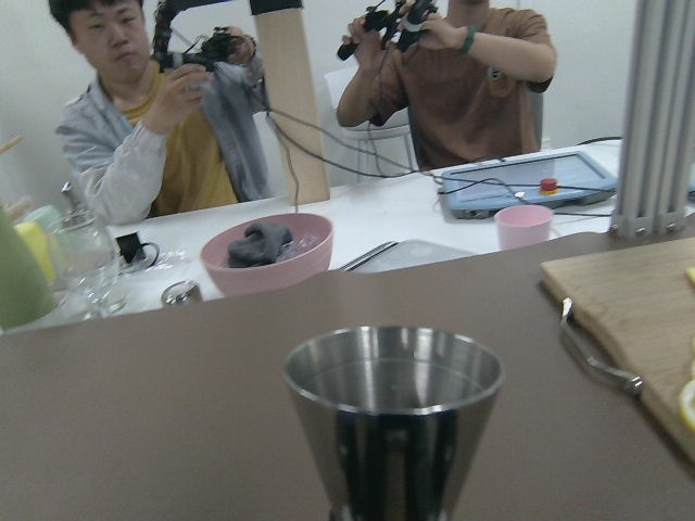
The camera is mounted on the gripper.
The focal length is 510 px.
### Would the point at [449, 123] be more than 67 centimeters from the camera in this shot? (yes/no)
yes

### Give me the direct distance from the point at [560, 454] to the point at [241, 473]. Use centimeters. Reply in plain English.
Straight-line distance, the point at [560, 454] to the point at [241, 473]: 20.7 centimeters.

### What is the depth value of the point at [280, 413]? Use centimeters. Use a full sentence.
The point at [280, 413] sits 38.8 centimeters from the camera.

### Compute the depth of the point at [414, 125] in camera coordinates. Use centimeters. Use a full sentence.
The estimated depth of the point at [414, 125] from the camera is 156.8 centimeters.

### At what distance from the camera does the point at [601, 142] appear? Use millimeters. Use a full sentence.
The range from the camera to the point at [601, 142] is 1194 millimeters.

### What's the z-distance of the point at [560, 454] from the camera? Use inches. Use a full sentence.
The point at [560, 454] is at a depth of 12.4 inches.

